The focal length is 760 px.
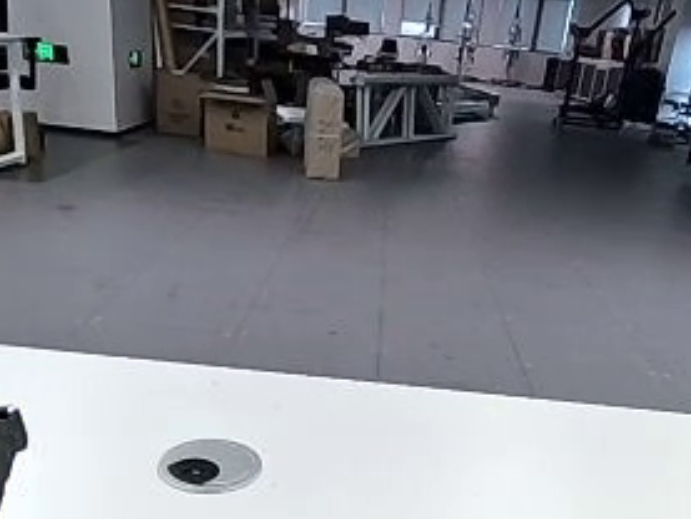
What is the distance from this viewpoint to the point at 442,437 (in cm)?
46.5

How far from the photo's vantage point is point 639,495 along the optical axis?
16.33 inches

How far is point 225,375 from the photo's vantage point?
0.532m

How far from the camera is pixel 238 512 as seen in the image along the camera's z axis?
382 mm

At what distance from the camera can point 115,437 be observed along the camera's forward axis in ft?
1.461

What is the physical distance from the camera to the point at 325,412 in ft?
1.606

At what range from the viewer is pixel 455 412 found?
0.498 m

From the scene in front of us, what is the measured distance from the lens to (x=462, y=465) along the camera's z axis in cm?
43.7

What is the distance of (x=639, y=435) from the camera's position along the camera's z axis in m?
0.482
